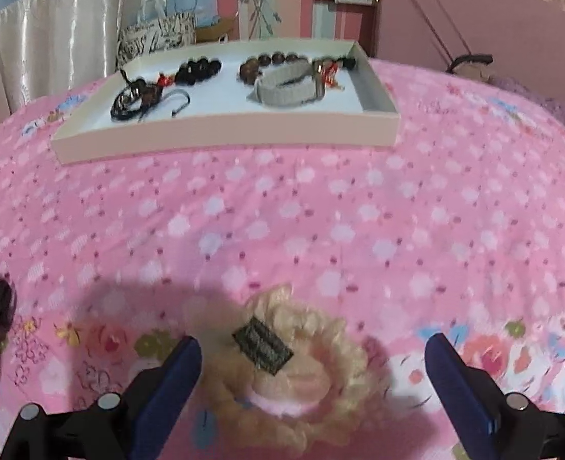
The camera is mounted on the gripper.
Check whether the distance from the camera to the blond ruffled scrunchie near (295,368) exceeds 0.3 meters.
no
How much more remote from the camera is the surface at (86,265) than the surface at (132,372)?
about 0.047 meters
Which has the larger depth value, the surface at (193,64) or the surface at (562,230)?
the surface at (193,64)
